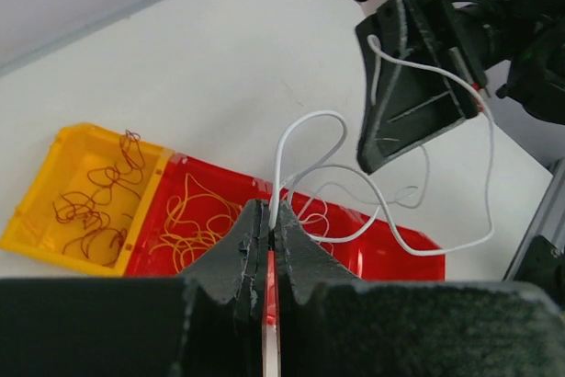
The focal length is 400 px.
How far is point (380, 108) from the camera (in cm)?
26.7
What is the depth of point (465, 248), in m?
0.614
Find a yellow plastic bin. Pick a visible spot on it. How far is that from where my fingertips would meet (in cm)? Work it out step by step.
Where the fingertips would meet: at (272, 209), depth ≈ 14.9 cm
Yellow plastic bin: at (55, 238), depth ≈ 45.1 cm
Ahead = object depth − fingertip depth = 45.1 − 14.9 = 30.2 cm
Right of the fingertips ≈ -25.0 cm
Down from the fingertips ≈ 7.2 cm
Total distance = √(ahead² + right² + down²) = √(30.2² + (-25.0)² + 7.2²) = 39.9 cm
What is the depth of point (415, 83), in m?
0.276
